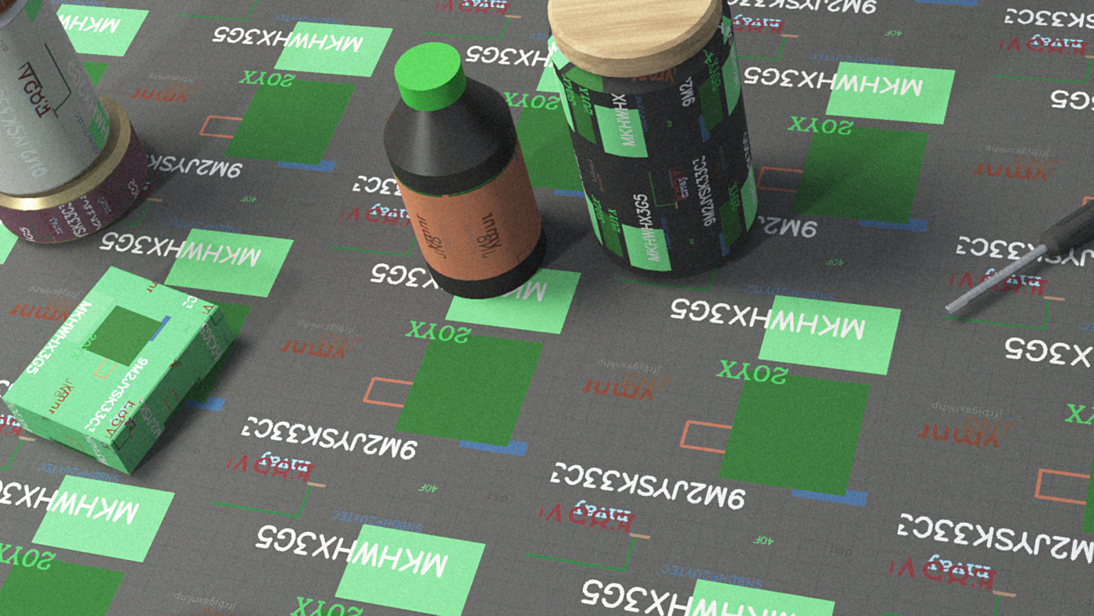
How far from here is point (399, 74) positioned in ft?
2.759

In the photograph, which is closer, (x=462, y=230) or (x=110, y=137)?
(x=462, y=230)

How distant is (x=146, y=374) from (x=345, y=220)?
138 mm

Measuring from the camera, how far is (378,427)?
0.885 m

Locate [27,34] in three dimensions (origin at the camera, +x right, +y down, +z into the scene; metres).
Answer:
(-0.249, -0.131, 0.908)

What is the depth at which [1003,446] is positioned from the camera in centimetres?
81.6

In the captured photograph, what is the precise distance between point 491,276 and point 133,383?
0.177m

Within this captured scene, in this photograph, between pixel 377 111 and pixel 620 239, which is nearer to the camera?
pixel 620 239

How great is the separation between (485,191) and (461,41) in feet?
0.649

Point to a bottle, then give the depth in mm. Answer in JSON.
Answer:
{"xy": [462, 177], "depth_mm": 855}

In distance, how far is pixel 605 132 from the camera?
2.720 feet

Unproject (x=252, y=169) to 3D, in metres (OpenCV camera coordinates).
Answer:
(-0.157, -0.074, 1.007)

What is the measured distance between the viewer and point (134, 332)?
2.996ft

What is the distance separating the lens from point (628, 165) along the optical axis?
2.760ft

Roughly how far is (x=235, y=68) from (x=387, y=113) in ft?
0.343

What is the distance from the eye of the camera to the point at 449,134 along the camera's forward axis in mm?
847

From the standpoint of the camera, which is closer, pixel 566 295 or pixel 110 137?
pixel 566 295

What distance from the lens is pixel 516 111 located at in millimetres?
998
